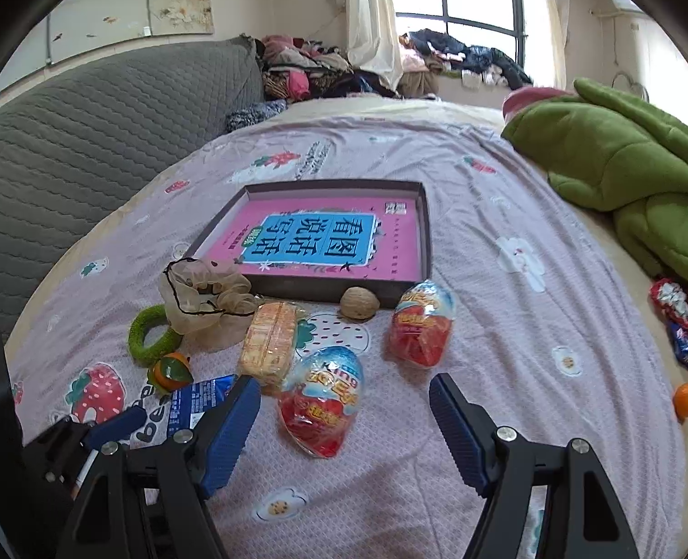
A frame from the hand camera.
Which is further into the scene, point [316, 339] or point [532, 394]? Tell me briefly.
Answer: Point [316, 339], I'd say.
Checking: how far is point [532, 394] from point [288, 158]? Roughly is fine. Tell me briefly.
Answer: Straight line: 63 cm.
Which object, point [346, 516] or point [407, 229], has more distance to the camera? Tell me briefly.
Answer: Point [407, 229] lies farther out.
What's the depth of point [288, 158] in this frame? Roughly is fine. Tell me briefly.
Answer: Somewhere near 60 cm.
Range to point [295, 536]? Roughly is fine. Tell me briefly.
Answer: Roughly 12 cm.
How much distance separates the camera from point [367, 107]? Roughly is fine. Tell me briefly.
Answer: 112 cm, roughly.
